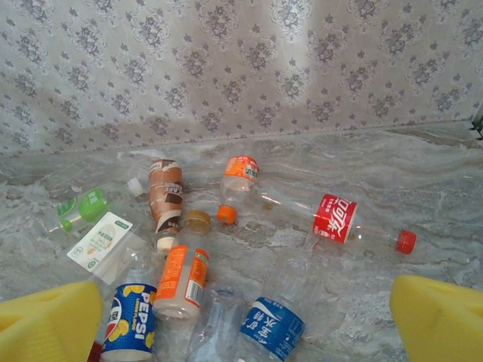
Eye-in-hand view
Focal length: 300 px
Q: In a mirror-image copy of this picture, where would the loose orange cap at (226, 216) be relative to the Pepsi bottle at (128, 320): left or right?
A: Left.
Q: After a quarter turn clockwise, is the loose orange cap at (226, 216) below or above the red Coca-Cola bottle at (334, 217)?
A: Above.
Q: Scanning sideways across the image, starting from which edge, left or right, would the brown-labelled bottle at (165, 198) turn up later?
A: Right.
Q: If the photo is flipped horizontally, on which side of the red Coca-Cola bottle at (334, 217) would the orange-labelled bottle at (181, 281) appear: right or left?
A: Right.
